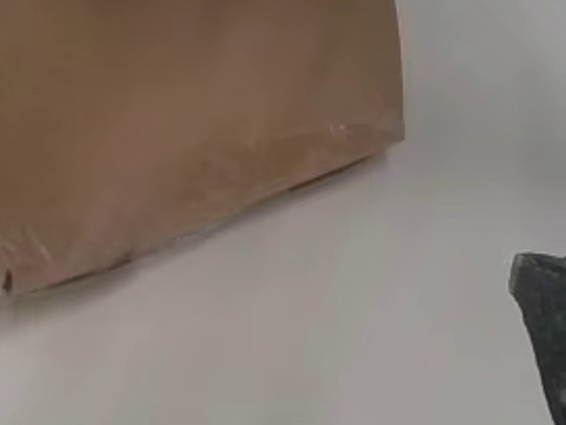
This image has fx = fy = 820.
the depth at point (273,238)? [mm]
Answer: around 354 mm
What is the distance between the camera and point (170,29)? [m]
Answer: around 0.303 m
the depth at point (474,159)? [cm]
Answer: around 40.9 cm
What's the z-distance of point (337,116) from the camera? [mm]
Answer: around 366 mm
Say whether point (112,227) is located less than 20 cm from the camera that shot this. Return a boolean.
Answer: false
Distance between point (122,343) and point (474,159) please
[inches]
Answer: around 7.8 in
